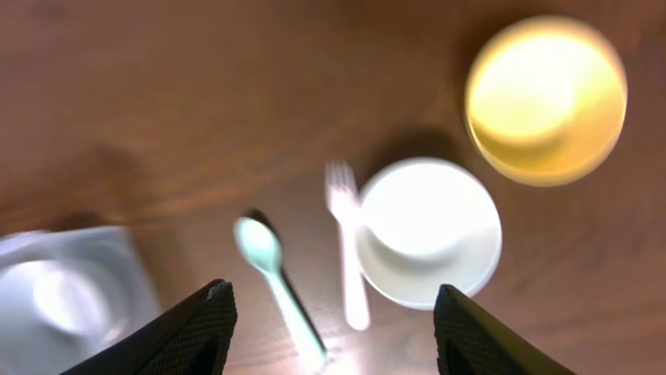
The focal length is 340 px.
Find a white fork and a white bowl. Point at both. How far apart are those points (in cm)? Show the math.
White fork: pixel (340, 185), depth ~ 32.0 cm
White bowl: pixel (431, 228), depth ~ 31.8 cm
Difference in the image plane ~ 9.4 cm
Depth difference = 32.0 - 31.8 = 0.2 cm
Distance = sqrt(difference in the image plane**2 + depth difference**2) = sqrt(9.4**2 + 0.2**2) = 9.4 cm
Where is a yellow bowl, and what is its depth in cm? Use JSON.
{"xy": [546, 89], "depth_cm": 30.1}
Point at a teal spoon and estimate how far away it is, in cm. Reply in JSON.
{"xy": [257, 243], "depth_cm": 32.5}
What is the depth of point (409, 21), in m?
0.312
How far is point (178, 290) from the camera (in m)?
0.345
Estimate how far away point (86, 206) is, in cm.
34.9
